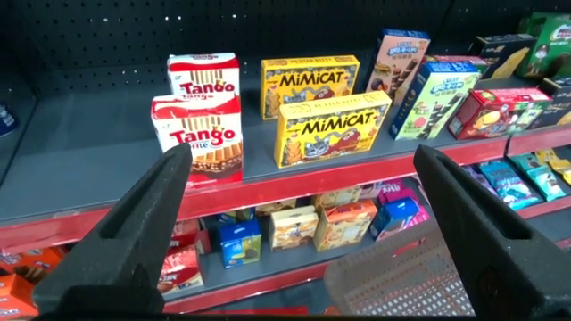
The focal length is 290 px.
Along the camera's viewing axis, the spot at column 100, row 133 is 51.0 centimetres out.
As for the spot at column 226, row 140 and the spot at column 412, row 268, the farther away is the spot at column 412, row 268.
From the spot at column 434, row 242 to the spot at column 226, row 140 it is 43.0 centimetres.
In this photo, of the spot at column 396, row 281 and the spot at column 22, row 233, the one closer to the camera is the spot at column 22, row 233.
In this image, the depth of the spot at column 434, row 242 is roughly 54.5 centimetres.
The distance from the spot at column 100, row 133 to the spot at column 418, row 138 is 58.0 centimetres.
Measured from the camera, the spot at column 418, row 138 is 56.1 centimetres away.
